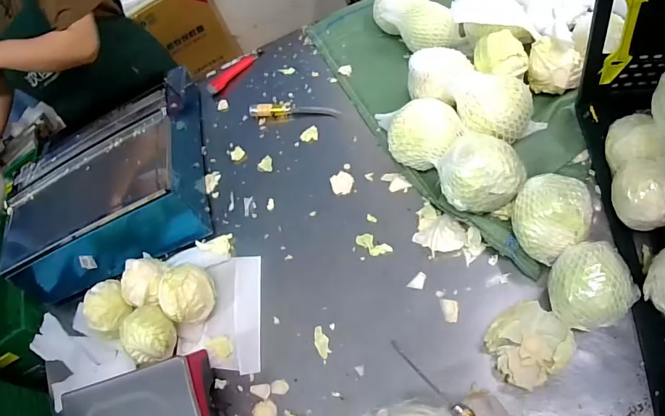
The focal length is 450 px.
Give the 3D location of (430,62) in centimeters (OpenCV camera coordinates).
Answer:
(16.2, -24.7, 71.5)

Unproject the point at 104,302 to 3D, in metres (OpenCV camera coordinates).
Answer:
(-0.400, 0.166, 0.689)

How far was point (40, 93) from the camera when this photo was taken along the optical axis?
984 millimetres

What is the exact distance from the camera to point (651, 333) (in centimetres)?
50.5

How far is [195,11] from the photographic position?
1462mm

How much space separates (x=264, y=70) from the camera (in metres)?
0.998

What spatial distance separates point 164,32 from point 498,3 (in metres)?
1.209

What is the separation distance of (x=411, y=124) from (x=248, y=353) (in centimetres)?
45.2

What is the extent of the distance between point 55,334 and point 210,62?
3.921 feet

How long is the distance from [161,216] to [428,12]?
654 millimetres

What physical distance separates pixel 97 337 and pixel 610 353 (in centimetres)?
87.6

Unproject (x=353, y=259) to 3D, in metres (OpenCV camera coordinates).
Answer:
(0.033, 0.082, 0.714)

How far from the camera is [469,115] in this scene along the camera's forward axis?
687 millimetres

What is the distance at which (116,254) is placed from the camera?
82.4cm

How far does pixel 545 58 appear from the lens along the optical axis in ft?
2.235

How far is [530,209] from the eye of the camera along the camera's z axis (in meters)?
0.562

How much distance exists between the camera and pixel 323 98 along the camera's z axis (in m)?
0.900

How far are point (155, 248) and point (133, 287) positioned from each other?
127mm
